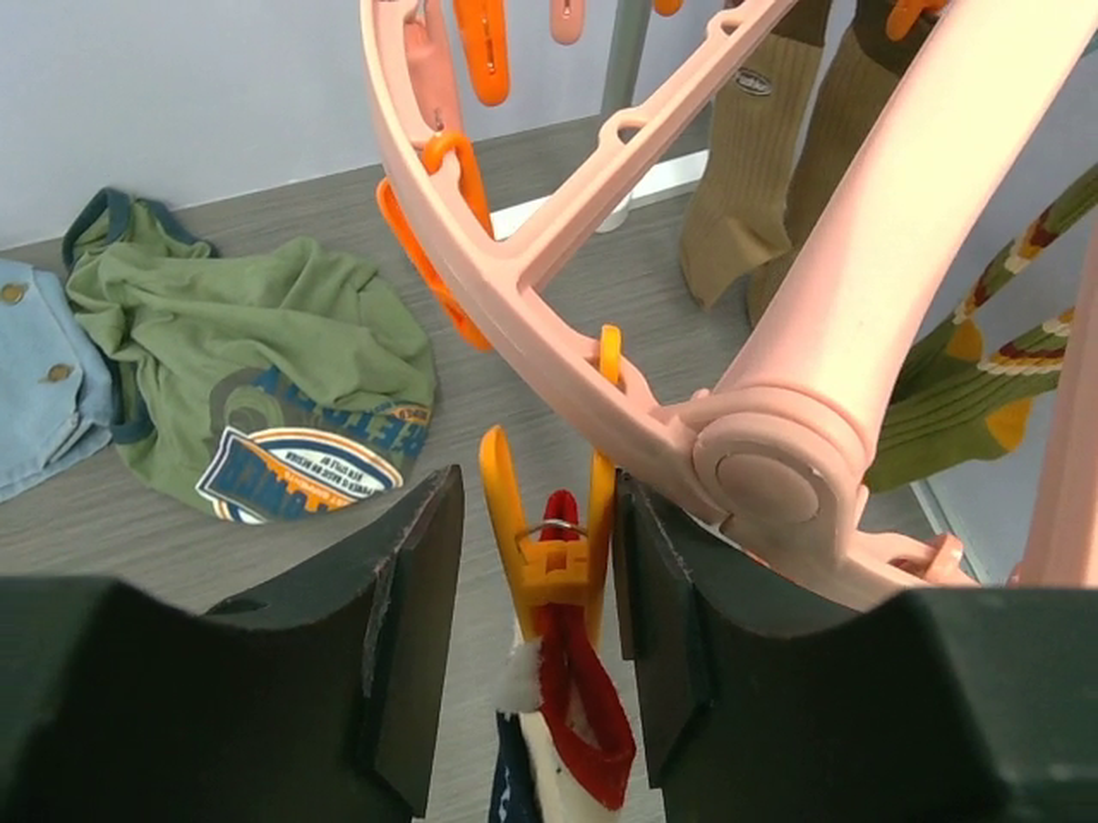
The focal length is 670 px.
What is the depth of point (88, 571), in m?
0.511
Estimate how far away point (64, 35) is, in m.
0.472
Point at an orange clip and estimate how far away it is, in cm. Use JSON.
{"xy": [546, 573], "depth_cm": 14.1}
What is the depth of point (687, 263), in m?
0.596
